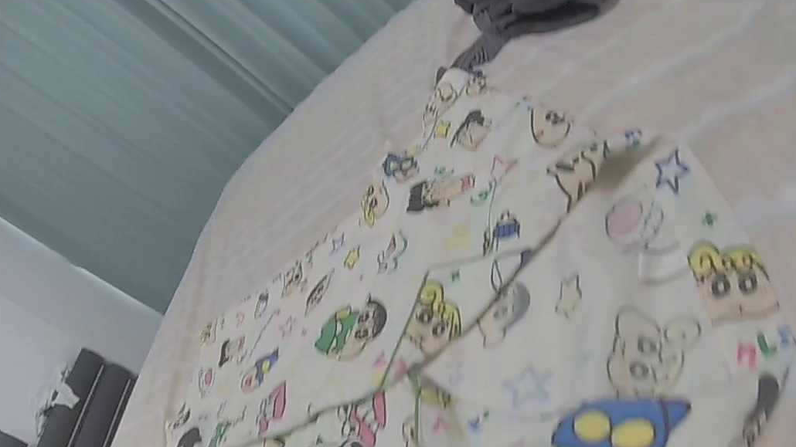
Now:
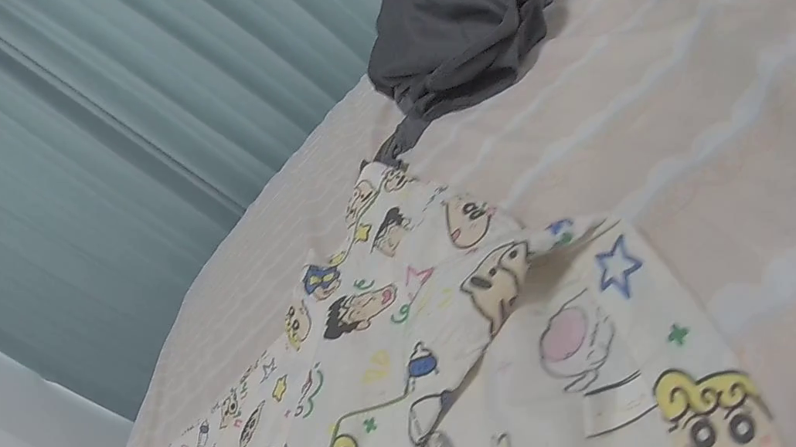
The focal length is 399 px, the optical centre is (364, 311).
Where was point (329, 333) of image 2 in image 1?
[412, 208]
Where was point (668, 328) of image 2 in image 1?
[703, 214]
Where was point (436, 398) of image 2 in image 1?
[517, 255]
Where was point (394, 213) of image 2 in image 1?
[475, 115]
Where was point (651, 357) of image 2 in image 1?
[689, 235]
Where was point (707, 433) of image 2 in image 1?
[724, 286]
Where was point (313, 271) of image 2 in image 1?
[391, 158]
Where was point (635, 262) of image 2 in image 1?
[684, 168]
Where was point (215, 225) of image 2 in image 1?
[258, 120]
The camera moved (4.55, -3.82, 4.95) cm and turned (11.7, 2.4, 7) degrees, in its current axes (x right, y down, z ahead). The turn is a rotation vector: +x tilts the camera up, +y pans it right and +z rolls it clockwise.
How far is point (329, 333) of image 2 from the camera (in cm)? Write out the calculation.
In image 1: (412, 208)
Lens distortion: small
Without the rotation = (412, 208) rotated by (-11.7, -2.4, -7) degrees = (386, 288)
Shift in x = 386 - 329 = 57 px
Pixels from centre = 386 - 364 = 22 px
Depth = (focal length * move right - pixels from centre * move ahead) / shift = (399 * 4.55 - 22 * 4.95) / 57 = (1815.45 - 108.9) / 57 = 1706.55 / 57 = 29.9 cm
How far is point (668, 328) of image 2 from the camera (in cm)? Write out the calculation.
In image 1: (703, 214)
Lens distortion: too large to triangulate
Estimated depth ≈ 12.0 cm
